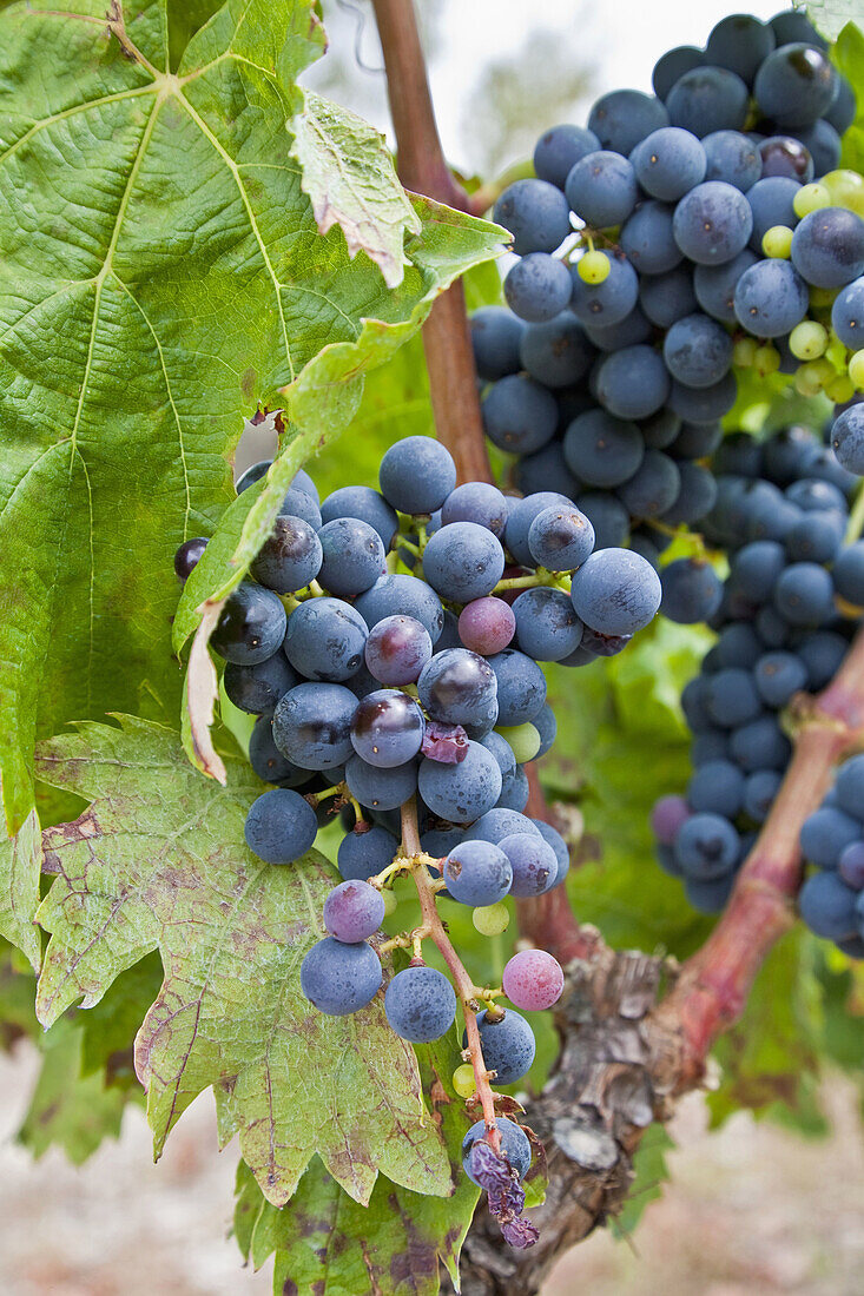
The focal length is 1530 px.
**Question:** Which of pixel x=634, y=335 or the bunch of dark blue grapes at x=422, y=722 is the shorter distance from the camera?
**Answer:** The bunch of dark blue grapes at x=422, y=722

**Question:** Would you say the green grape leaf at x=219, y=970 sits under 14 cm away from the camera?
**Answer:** No

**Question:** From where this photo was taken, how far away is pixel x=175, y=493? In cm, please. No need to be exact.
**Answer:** 30 cm

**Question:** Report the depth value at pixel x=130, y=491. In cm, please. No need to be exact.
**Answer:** 30 cm

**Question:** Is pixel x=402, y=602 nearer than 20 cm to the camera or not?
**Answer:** No

